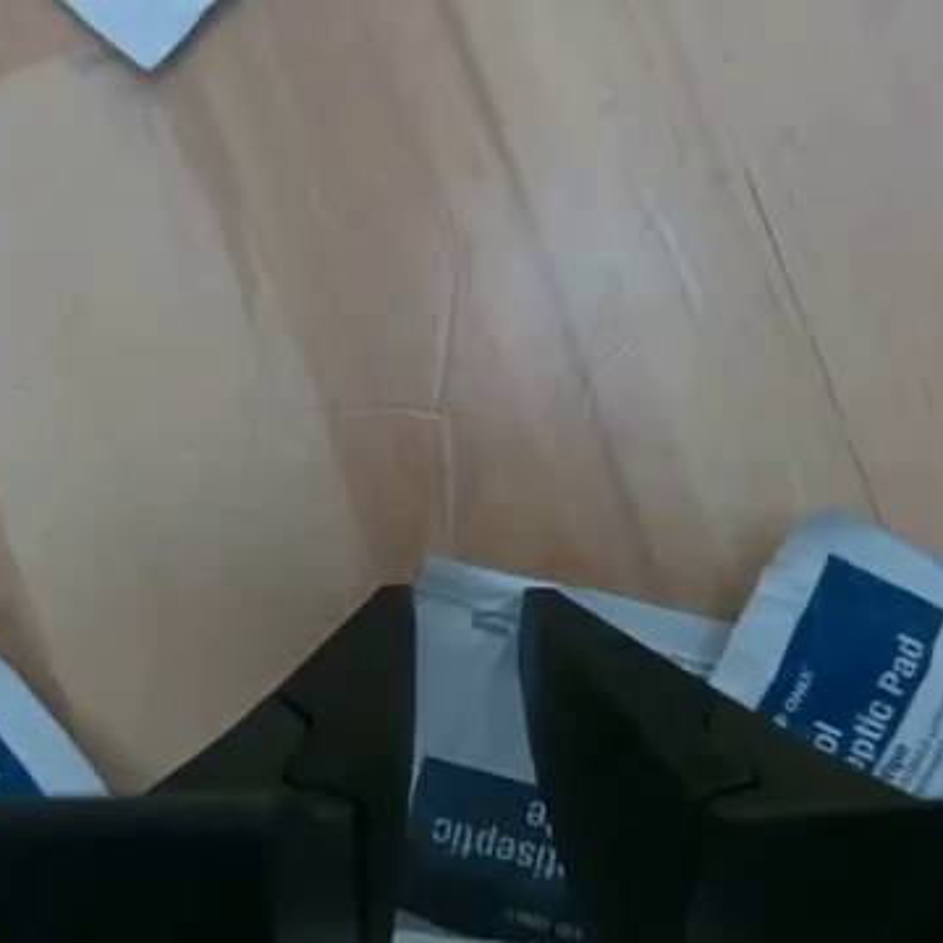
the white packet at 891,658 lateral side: Right.
